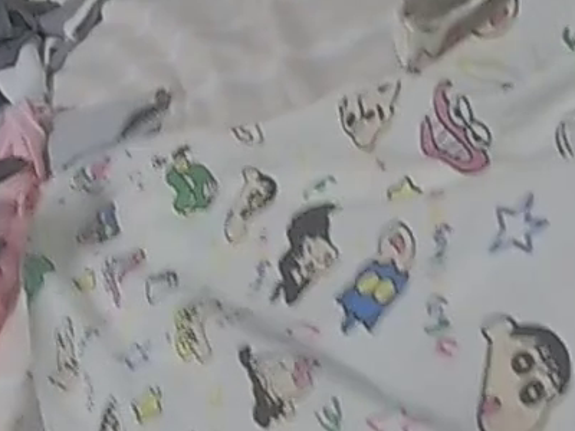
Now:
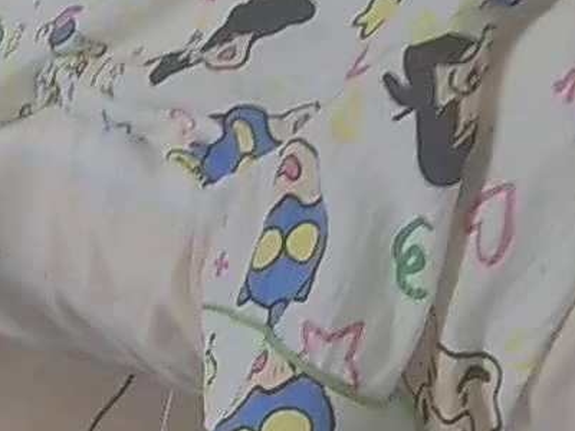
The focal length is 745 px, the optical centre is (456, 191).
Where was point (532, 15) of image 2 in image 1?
out of view
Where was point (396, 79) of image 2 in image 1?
out of view
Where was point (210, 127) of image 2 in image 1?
out of view
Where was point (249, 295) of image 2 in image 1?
out of view
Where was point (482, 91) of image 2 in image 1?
out of view
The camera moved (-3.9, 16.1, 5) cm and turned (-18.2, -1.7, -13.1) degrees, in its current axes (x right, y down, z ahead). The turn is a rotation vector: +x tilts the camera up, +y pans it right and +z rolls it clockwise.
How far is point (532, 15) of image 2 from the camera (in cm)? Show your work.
Same point in image 1: out of view, so can't triangulate
Depth by eye ≈ 20.6 cm
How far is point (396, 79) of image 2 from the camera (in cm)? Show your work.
Same point in image 1: out of view, so can't triangulate
Depth by eye ≈ 20.7 cm
